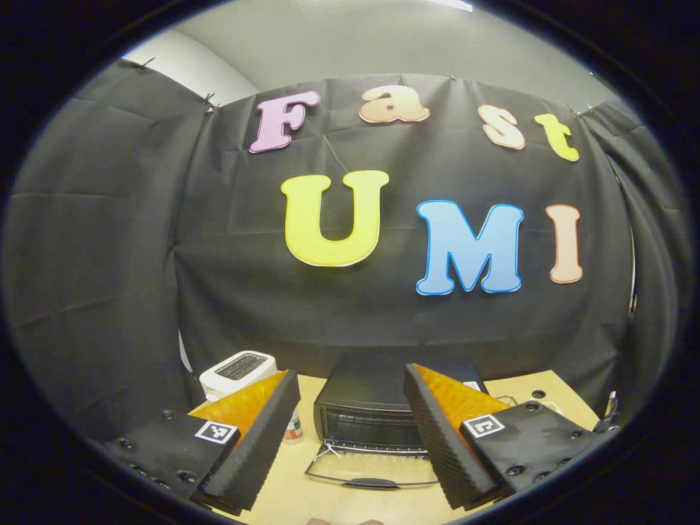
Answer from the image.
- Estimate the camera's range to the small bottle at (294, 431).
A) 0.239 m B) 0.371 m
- B
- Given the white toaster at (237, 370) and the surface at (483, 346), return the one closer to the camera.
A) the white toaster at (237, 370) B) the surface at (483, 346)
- A
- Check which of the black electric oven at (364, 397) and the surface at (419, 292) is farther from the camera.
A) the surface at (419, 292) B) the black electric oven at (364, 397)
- A
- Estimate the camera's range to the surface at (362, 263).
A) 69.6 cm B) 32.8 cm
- A
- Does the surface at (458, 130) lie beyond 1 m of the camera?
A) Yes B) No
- B
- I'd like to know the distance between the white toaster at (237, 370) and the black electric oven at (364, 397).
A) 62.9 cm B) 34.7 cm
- B
